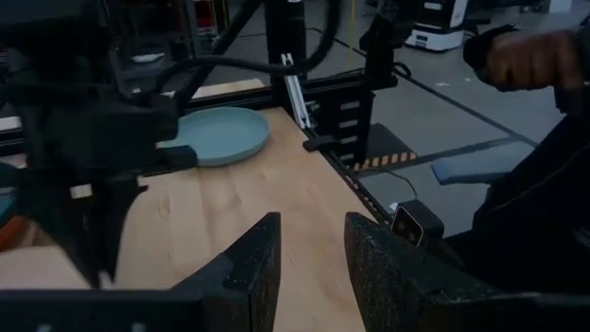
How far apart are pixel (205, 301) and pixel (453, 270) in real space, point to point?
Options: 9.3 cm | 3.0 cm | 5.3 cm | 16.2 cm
5.3 cm
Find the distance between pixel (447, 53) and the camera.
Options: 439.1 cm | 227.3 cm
439.1 cm
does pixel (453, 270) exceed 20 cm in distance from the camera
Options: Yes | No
No
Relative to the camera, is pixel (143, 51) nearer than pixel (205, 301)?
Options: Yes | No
No
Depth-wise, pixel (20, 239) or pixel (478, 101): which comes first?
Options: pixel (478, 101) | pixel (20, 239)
pixel (20, 239)
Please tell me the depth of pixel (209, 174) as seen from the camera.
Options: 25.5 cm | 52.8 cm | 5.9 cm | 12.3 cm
52.8 cm
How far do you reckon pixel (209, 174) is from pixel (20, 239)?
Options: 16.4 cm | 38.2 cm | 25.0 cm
25.0 cm
